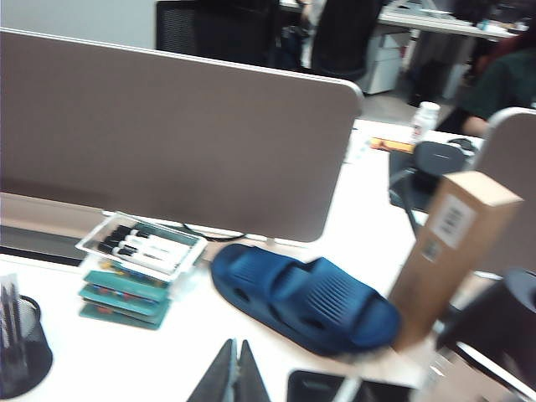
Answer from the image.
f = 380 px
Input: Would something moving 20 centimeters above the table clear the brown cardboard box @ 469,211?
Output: No
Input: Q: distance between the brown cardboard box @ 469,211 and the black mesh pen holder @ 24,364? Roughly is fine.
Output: About 57 centimeters
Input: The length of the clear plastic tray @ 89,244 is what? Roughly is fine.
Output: About 18 centimeters
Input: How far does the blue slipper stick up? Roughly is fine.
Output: About 11 centimeters
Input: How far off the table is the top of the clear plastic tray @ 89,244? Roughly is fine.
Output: About 9 centimeters
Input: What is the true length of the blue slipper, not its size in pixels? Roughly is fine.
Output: About 32 centimeters
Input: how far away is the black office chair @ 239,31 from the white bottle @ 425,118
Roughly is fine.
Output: About 85 centimeters
